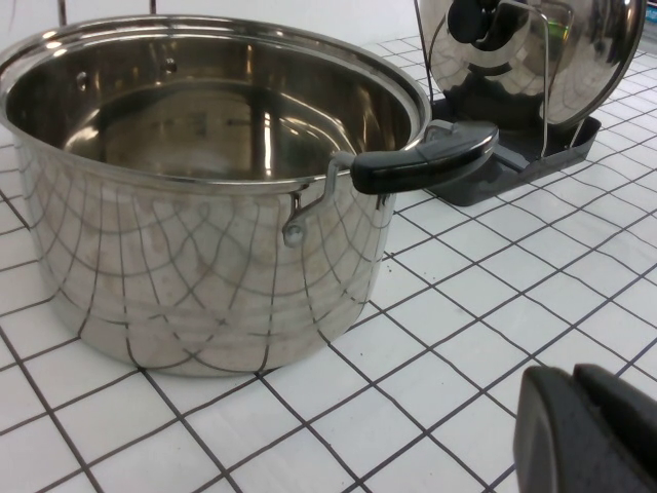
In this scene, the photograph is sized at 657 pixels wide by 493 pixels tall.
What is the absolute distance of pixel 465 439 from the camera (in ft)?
1.06

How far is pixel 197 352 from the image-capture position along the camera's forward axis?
0.32 meters

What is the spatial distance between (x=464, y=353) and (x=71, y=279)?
8.78 inches

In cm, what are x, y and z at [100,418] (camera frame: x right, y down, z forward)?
(-11.0, 8.0, 30.7)

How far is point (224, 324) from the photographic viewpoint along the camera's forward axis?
304 millimetres

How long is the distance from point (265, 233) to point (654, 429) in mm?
199

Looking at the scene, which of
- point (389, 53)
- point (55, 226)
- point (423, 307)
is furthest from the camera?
point (389, 53)

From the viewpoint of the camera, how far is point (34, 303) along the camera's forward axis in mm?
371

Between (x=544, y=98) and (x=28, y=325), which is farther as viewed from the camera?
(x=544, y=98)

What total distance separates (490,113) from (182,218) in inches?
15.47

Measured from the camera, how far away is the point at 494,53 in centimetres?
52.0

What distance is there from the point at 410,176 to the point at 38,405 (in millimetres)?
224

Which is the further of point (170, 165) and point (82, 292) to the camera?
point (170, 165)

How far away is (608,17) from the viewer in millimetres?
463

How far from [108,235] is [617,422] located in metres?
0.23

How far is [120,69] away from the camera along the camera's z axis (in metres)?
0.41

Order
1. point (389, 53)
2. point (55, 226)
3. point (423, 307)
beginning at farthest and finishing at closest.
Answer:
point (389, 53)
point (423, 307)
point (55, 226)

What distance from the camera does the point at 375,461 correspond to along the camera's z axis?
0.30 m

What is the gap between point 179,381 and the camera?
328mm

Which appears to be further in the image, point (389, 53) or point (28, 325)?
point (389, 53)

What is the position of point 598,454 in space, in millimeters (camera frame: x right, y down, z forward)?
(35, 26, 81)

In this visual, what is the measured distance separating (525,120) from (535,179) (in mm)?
53

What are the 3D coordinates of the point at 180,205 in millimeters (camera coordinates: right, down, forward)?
(-59, -20, 256)
